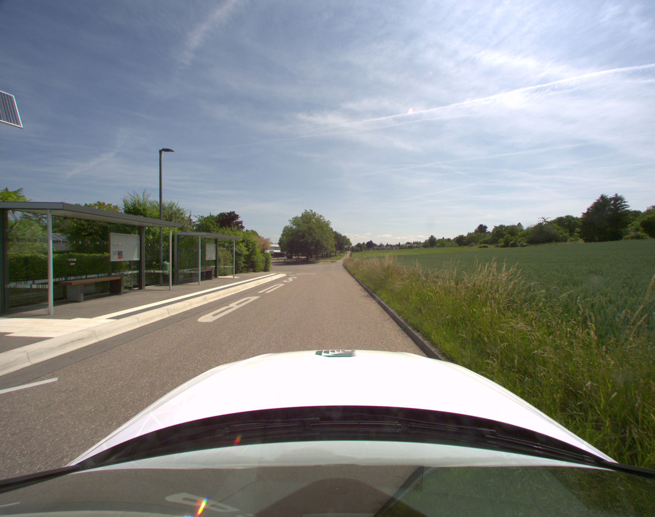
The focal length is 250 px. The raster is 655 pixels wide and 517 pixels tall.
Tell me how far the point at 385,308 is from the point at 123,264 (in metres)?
10.1

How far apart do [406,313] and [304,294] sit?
5534 millimetres

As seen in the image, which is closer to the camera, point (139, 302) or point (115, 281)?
point (139, 302)

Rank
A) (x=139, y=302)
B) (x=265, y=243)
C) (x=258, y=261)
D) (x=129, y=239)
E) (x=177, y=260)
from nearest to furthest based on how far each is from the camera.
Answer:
1. (x=139, y=302)
2. (x=129, y=239)
3. (x=177, y=260)
4. (x=258, y=261)
5. (x=265, y=243)

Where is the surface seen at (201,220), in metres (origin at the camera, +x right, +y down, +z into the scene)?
(-27.58, -7.63, 51.74)

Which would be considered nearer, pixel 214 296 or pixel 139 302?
pixel 139 302

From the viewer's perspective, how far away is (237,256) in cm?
1904

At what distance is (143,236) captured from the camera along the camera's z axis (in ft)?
31.8

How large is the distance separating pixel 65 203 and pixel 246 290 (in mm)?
7109

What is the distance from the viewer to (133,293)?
8771mm

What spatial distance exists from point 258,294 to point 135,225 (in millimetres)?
6480

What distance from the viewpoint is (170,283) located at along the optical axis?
1176 cm

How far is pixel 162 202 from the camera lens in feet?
44.7

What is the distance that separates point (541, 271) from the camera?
6043mm

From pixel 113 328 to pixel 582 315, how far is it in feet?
25.4

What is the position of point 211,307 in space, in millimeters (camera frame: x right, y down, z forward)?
(-3742, 1544, 7622)

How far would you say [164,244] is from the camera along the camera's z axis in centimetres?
969

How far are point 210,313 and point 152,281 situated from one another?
629 cm

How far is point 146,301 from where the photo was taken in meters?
7.47

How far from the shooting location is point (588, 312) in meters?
2.73

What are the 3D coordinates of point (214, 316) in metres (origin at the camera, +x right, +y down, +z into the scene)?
(-3.08, 1.54, 6.41)

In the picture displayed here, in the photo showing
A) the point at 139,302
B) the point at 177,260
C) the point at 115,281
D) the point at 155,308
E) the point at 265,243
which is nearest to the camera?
the point at 155,308

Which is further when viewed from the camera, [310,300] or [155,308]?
[310,300]
